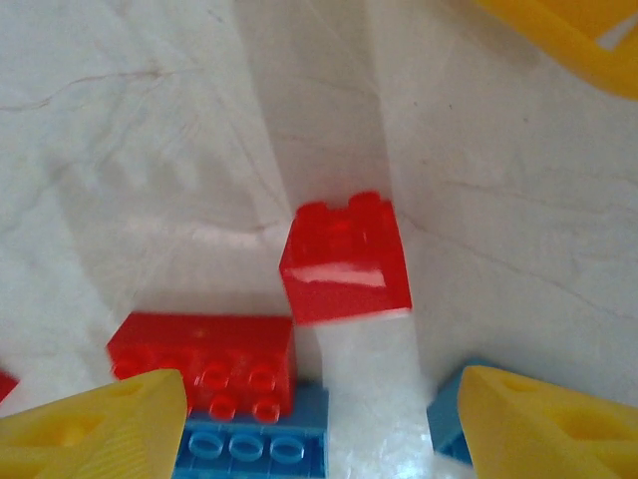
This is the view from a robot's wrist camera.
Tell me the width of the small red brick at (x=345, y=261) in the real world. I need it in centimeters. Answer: 3.1 centimeters
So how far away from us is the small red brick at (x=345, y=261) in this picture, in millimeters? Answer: 96 millimeters
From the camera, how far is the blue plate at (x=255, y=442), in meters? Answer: 0.145 meters
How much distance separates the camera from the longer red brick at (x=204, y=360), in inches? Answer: 5.2 inches
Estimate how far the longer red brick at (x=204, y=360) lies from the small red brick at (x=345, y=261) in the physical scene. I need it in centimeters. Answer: 6.7 centimeters
